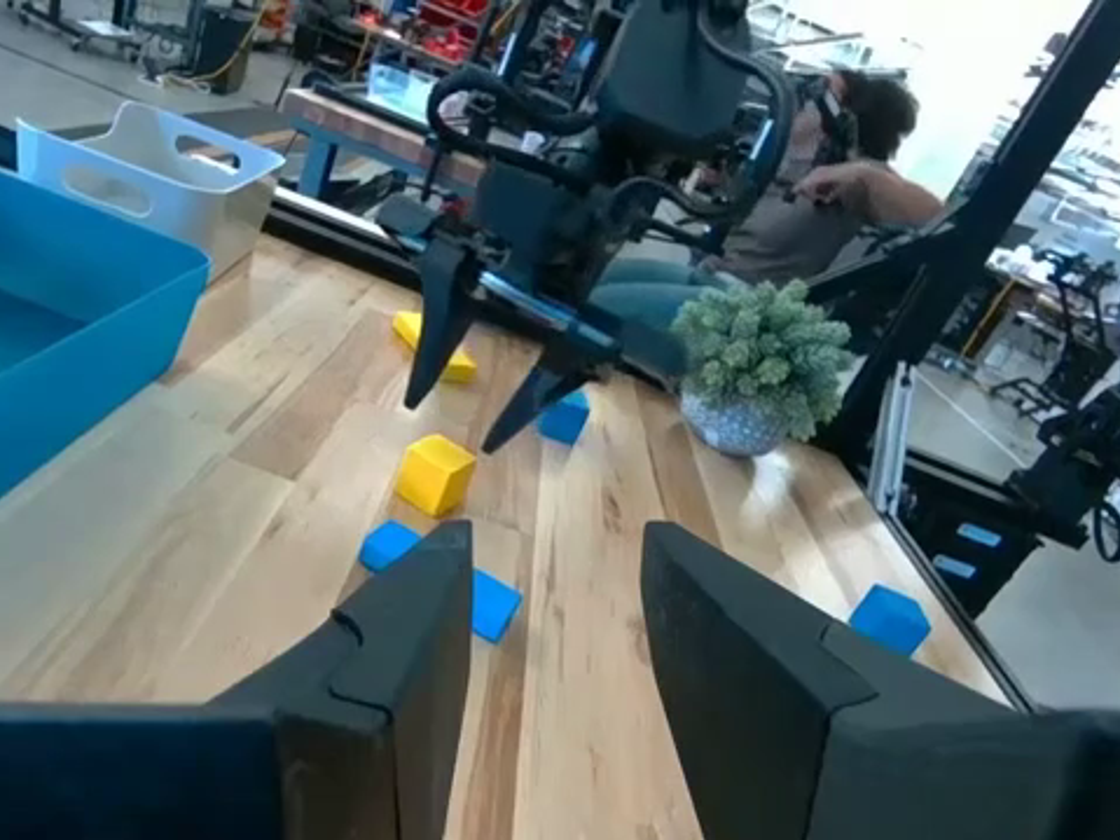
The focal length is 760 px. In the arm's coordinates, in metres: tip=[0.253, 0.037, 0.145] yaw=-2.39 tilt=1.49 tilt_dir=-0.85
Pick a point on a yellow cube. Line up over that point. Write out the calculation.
Yellow cube: at (438, 476)
Spot straight below the gripper: below the picture
Offset right in the picture ≈ 0.005 m
Offset up in the picture ≈ 0.266 m
Picture right, in the arm's axes = (cos(yaw), sin(yaw)) = (cos(-2.39), sin(-2.39)) = (-0.731, -0.683)
Picture up, in the arm's axes = (-sin(yaw), cos(yaw)) = (0.683, -0.731)
Move = offset right · picture right + offset up · picture up = 0.005 · (-0.731, -0.683) + 0.266 · (0.683, -0.731) = (0.178, -0.198) m
Target = tip + move = (0.253, 0.037) + (0.178, -0.198) = (0.431, -0.161) m
Length of the move = √(0.178² + (-0.198)²) = 0.266 m
Lined up before moving (within 0.02 m)? 0.266 ≥ 0.02, so no
